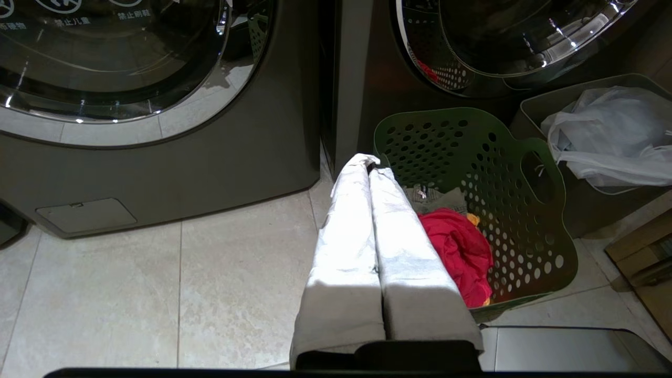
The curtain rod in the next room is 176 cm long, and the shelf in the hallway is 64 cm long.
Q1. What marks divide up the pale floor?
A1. Straight tile grout lines

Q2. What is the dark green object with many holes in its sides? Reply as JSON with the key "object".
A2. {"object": "laundry basket"}

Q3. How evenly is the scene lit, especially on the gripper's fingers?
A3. Unevenly, with overexposed fingers

Q4. Find the depth of the pink-red garment seen at (457,247). Measure in m.
A4. 0.658 m

Q5. Tell me the distance from the viewpoint to the dark green laundry basket seen at (472,153). Measure in m.
A5. 0.752 m

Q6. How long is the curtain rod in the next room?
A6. The curtain rod is 176 cm long.

